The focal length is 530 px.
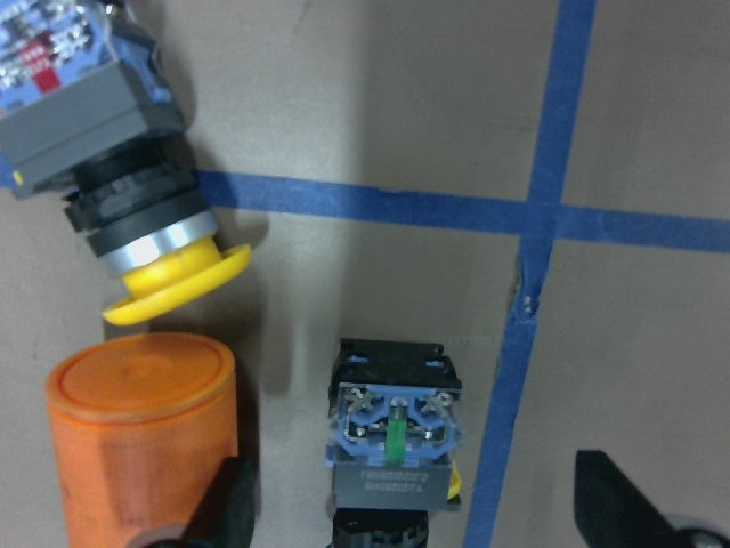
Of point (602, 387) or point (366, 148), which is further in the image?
point (602, 387)

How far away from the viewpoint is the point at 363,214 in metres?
0.15

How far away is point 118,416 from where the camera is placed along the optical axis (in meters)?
0.12

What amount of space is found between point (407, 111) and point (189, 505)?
118 mm

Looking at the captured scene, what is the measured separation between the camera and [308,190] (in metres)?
0.15

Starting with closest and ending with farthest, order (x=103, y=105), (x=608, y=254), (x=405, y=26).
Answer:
(x=103, y=105), (x=405, y=26), (x=608, y=254)

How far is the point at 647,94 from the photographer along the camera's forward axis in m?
0.15

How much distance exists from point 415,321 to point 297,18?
91 millimetres

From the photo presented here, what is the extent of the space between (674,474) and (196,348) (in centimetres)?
16.7

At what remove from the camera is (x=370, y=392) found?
0.14m

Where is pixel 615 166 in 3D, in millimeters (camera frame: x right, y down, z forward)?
(71, -32, 152)

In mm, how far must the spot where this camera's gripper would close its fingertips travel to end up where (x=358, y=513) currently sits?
21

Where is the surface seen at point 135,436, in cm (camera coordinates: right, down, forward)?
(-5.5, 3.8, 12.6)

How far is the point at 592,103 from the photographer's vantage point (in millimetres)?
146

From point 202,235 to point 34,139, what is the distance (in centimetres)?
4.1

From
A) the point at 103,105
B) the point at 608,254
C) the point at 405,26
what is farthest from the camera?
the point at 608,254

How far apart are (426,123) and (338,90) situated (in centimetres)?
2.5

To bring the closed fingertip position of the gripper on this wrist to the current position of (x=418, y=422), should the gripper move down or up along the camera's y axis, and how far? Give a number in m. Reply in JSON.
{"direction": "up", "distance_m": 0.019}

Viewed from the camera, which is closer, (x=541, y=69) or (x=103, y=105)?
(x=103, y=105)

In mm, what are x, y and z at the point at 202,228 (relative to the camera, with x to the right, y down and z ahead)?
(-40, -12, 129)

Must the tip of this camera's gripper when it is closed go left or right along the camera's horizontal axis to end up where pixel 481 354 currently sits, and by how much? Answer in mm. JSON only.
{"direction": "right", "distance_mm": 24}

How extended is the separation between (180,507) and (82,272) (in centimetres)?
7.3

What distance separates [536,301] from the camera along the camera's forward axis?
0.534ft

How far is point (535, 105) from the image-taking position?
0.15 meters

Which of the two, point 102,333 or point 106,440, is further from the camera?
point 102,333

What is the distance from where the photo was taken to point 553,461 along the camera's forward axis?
0.593 feet

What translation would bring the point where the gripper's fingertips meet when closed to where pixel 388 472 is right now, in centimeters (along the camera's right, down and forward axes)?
(-0.7, -0.5, -2.0)
